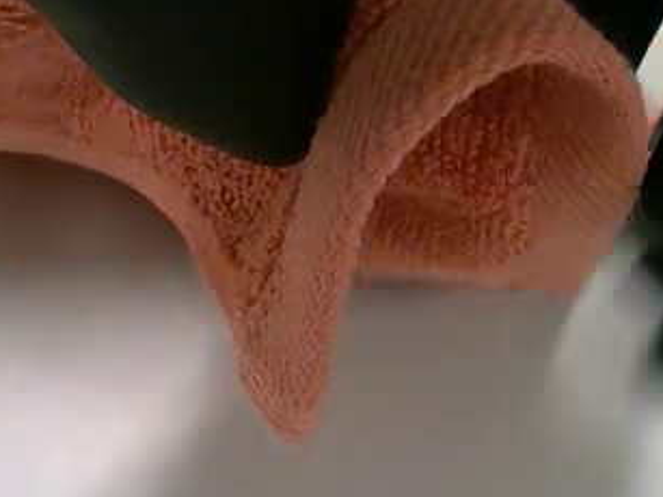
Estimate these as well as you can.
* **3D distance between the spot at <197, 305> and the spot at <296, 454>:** 3.9 centimetres.
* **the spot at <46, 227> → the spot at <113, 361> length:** 3.7 centimetres.
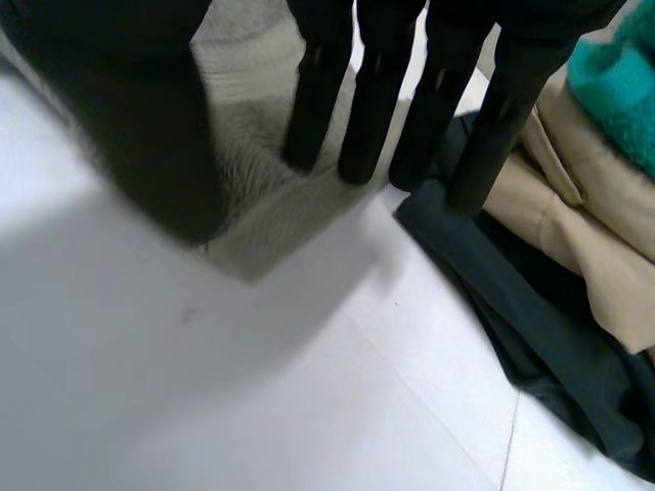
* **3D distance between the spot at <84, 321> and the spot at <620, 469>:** 28.2 centimetres.
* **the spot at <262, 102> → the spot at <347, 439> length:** 15.4 centimetres.
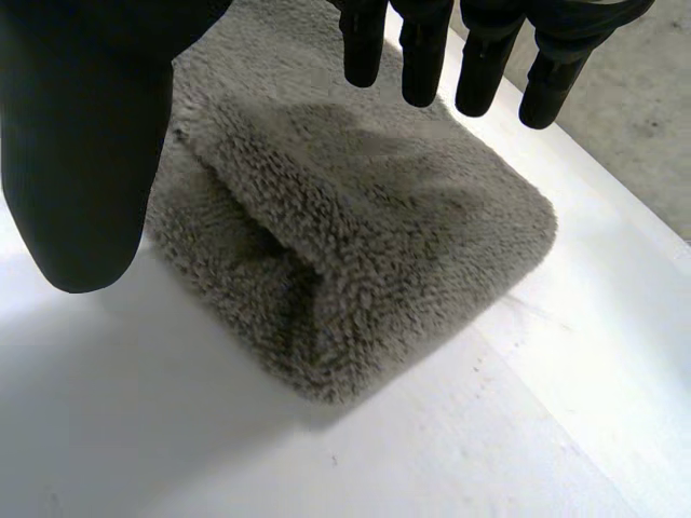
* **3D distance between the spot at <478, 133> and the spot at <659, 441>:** 26.4 centimetres.
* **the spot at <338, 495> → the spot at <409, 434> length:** 3.4 centimetres.
